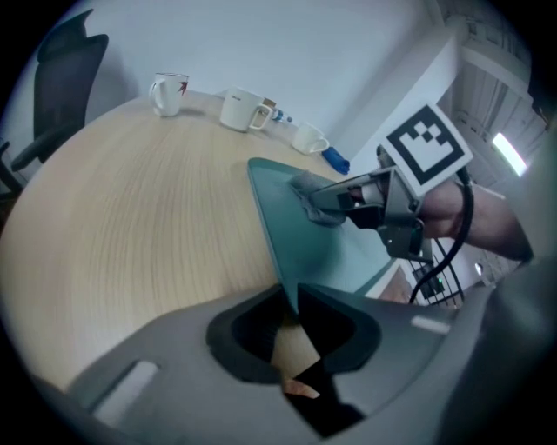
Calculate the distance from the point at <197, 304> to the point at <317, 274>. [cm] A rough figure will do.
~12 centimetres.
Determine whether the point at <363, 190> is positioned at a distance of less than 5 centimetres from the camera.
No.
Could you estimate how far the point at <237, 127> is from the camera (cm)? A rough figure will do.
~27 centimetres.
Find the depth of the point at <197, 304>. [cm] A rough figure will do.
~7 centimetres.
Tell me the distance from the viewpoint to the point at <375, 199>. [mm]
~119 millimetres.
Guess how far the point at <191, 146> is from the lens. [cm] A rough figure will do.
~17 centimetres.
